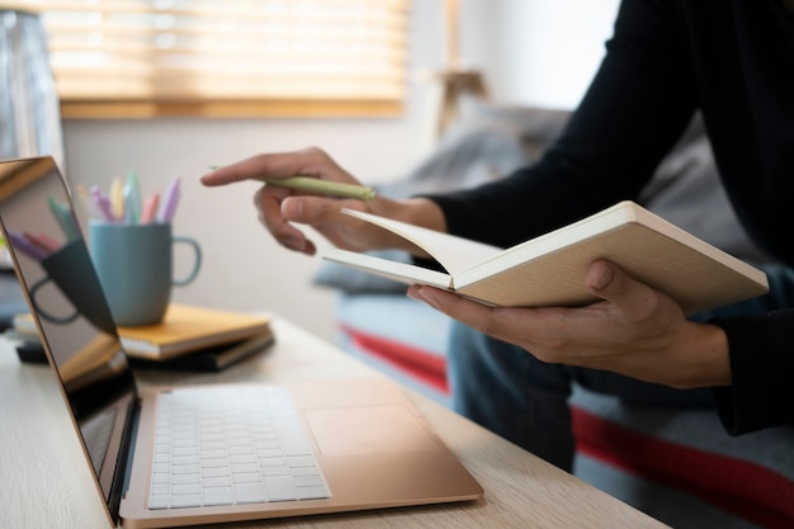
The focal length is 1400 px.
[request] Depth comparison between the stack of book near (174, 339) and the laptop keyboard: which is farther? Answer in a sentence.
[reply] Measured from the camera, the farther of the stack of book near (174, 339) and the laptop keyboard is the stack of book.
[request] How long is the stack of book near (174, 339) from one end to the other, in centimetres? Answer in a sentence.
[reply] The maximum extent of the stack of book near (174, 339) is roughly 21.8 cm.
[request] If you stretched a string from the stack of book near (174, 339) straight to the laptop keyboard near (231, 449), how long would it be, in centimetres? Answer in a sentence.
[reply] The real-world distance between the stack of book near (174, 339) and the laptop keyboard near (231, 449) is approximately 27.3 cm.
